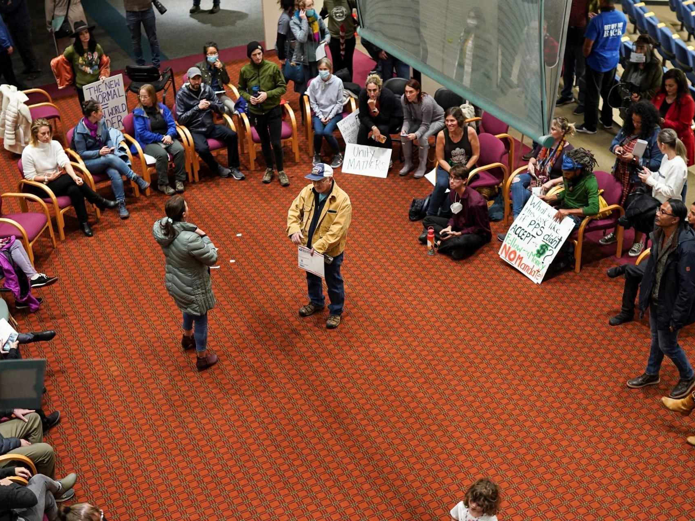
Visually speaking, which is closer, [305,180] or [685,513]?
[685,513]

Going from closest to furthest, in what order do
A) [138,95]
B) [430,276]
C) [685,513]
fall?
[685,513] → [430,276] → [138,95]

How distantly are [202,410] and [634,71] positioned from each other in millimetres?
6202

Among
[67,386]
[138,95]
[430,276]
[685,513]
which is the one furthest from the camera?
[138,95]

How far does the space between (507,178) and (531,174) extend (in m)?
0.32

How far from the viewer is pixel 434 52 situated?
9.44 ft

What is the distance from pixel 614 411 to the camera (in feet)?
20.1

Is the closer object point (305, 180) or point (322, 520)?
point (322, 520)

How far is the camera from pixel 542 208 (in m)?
7.66

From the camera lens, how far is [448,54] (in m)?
2.80

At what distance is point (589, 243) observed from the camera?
8148 mm

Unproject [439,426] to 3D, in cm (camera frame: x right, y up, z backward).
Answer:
(67, -121, -605)

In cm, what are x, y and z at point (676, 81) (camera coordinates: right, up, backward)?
(318, 173, -802)

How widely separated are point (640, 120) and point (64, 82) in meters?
6.83

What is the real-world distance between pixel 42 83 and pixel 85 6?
4031 millimetres

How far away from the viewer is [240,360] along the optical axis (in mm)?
6799

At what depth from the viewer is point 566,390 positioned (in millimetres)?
6331

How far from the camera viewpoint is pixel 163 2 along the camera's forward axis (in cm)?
1536

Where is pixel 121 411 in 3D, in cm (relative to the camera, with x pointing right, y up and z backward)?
(-173, -115, -631)

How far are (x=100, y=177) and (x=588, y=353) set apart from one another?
533cm

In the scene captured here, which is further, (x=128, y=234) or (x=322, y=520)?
(x=128, y=234)

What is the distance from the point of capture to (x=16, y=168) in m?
9.95

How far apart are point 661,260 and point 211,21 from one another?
34.5 feet
